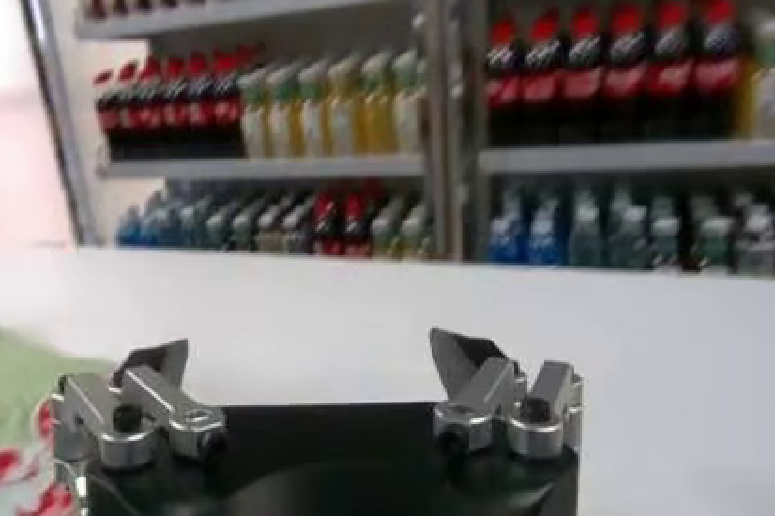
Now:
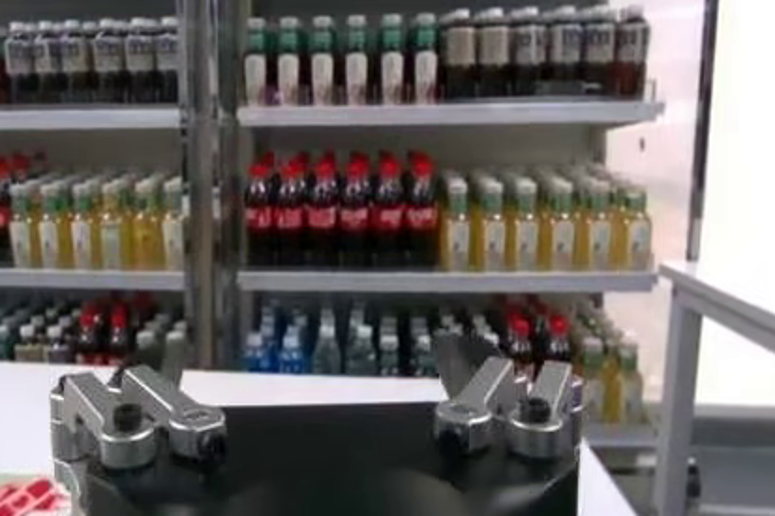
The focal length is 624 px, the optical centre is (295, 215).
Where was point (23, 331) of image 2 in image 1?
[261, 220]
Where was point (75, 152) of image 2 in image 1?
[300, 37]
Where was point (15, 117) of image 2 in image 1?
[237, 7]
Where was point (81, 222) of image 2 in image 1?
[310, 109]
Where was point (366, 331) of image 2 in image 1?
[637, 213]
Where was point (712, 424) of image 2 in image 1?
out of view
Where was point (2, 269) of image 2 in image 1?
[239, 161]
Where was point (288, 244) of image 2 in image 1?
[537, 119]
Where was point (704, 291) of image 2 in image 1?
out of view
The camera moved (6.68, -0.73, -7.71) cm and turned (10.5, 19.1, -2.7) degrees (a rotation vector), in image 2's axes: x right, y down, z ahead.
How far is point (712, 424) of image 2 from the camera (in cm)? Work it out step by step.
Same point in image 1: out of view, so can't triangulate
Depth by eye: about 175.2 cm
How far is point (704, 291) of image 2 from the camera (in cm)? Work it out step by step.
Same point in image 1: out of view, so can't triangulate
Depth by eye: about 102.0 cm
